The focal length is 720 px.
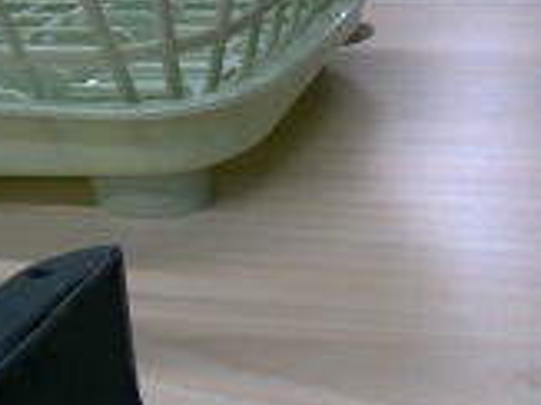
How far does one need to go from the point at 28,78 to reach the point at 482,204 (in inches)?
6.11

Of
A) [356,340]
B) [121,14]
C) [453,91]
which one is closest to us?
[356,340]

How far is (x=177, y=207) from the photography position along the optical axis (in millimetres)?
267

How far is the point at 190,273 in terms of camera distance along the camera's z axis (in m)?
0.236

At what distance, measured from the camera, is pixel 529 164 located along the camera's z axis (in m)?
0.267

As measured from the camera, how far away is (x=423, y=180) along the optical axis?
266mm

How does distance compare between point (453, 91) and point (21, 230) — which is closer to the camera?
point (21, 230)

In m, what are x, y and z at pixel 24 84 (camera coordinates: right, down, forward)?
(-0.080, -0.039, 0.257)

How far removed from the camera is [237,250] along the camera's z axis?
0.799 feet

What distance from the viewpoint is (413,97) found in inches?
13.16

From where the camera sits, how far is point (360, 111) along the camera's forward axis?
33.0 centimetres

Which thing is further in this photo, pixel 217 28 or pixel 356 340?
pixel 217 28

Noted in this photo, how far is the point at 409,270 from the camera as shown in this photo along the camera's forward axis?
0.221 metres

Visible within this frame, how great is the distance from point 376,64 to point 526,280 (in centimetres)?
19.6

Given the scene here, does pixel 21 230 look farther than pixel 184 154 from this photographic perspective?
Yes

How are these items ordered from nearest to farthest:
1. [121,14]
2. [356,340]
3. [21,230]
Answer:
[356,340]
[21,230]
[121,14]

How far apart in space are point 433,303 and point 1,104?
149 millimetres

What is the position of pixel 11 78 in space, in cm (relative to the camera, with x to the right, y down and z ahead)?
(-8.4, -4.1, 25.8)

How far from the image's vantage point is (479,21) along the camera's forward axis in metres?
0.418

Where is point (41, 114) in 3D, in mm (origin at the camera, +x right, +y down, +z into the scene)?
(-70, -27, 240)

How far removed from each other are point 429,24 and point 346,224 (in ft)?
0.722

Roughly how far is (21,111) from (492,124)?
0.592 feet

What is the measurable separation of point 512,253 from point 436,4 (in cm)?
28.1
